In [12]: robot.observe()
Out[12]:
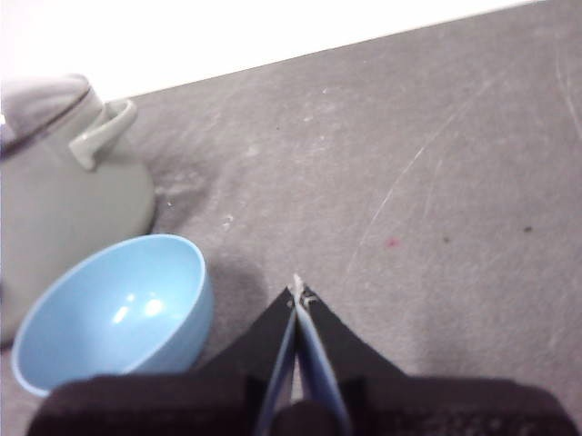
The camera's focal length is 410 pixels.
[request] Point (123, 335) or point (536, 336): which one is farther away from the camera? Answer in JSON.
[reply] {"value": "point (123, 335)"}
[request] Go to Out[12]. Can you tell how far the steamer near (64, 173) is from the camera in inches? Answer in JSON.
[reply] {"value_in": 11.8}
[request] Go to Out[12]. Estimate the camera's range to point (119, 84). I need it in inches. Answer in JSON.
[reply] {"value_in": 31.9}
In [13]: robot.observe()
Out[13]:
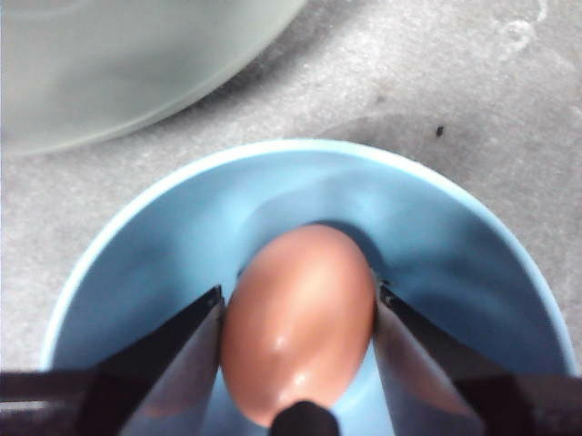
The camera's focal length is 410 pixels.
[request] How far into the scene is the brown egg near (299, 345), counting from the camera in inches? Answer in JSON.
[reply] {"value_in": 4.1}
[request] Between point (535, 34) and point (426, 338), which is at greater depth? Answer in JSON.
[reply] {"value": "point (535, 34)"}
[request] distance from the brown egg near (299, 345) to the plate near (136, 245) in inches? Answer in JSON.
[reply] {"value_in": 1.9}
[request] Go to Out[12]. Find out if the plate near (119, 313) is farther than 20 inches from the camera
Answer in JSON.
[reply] {"value": false}
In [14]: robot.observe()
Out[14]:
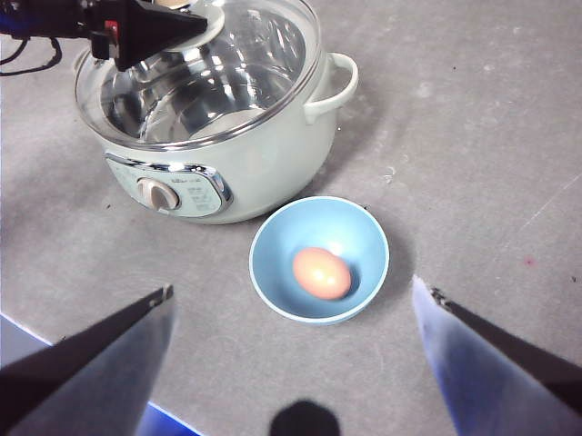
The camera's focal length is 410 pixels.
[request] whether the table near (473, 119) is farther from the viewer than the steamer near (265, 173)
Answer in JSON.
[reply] {"value": true}
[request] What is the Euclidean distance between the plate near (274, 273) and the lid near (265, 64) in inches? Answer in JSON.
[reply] {"value_in": 9.9}
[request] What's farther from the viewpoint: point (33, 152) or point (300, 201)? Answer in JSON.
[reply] {"value": "point (33, 152)"}
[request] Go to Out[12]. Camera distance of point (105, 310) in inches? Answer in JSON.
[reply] {"value_in": 11.6}
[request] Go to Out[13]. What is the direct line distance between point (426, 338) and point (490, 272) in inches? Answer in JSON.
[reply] {"value_in": 0.9}
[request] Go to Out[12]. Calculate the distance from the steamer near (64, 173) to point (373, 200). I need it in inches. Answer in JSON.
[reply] {"value_in": 9.5}
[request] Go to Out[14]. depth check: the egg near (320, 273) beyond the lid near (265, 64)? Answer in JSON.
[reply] {"value": false}
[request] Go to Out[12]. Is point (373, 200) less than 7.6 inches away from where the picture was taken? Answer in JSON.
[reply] {"value": false}
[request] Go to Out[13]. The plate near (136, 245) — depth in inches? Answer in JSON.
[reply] {"value_in": 4.0}
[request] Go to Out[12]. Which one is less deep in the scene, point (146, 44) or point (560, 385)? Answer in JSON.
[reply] {"value": "point (560, 385)"}
